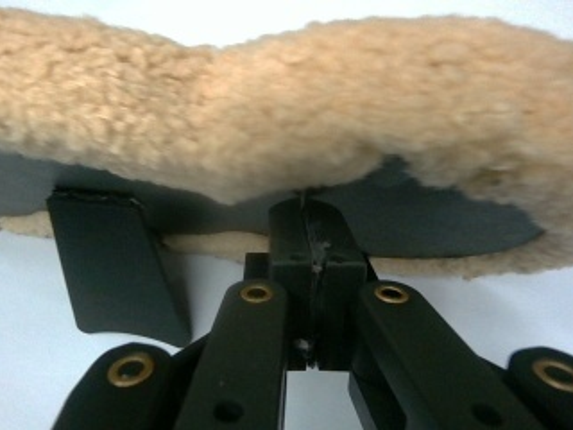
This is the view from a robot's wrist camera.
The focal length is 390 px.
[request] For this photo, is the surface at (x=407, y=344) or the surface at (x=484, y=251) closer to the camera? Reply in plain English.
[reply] The surface at (x=407, y=344) and the surface at (x=484, y=251) differ in depth, and the closer of them is the surface at (x=407, y=344).
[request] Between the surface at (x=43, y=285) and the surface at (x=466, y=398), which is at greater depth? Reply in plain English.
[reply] Comparing how far the surface at (x=43, y=285) and the surface at (x=466, y=398) are from the camera, the farther is the surface at (x=43, y=285).
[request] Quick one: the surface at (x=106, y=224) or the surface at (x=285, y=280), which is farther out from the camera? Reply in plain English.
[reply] Of the surface at (x=285, y=280) and the surface at (x=106, y=224), the camera is farther from the surface at (x=106, y=224).
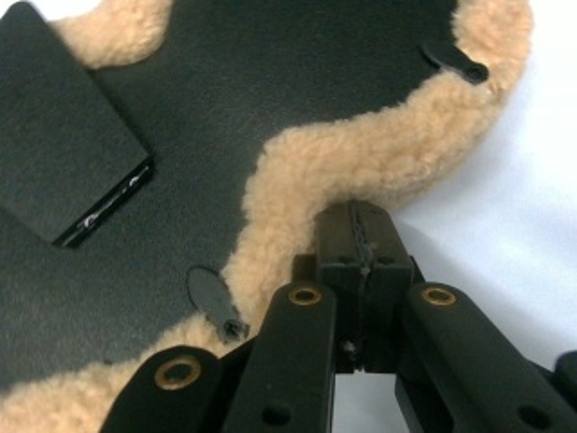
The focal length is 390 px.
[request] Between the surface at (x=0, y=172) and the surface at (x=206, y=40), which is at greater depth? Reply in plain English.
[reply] Comparing how far the surface at (x=0, y=172) and the surface at (x=206, y=40) are from the camera, the farther is the surface at (x=206, y=40).
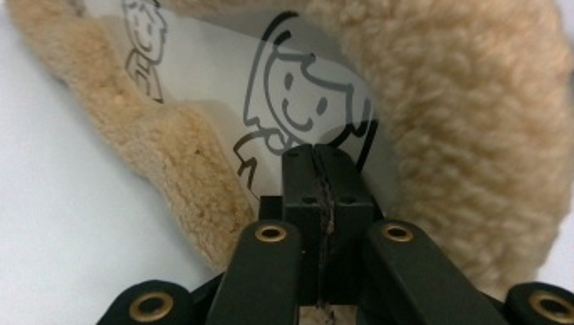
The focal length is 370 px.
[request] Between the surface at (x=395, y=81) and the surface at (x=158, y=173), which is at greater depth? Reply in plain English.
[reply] Comparing how far the surface at (x=395, y=81) and the surface at (x=158, y=173) are from the camera, the farther is the surface at (x=158, y=173).
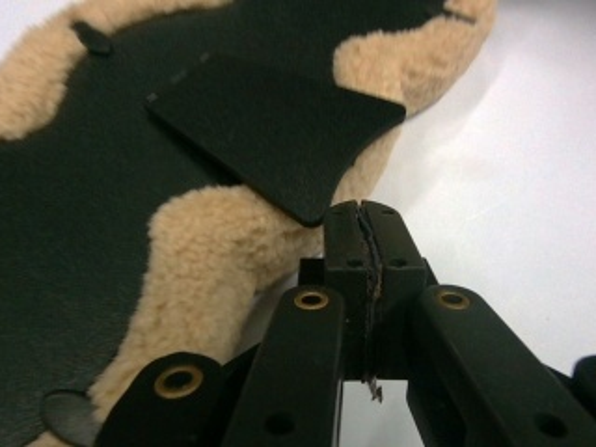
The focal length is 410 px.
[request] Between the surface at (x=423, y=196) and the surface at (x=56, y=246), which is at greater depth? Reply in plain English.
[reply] Comparing how far the surface at (x=423, y=196) and the surface at (x=56, y=246) are from the camera, the farther is the surface at (x=423, y=196).
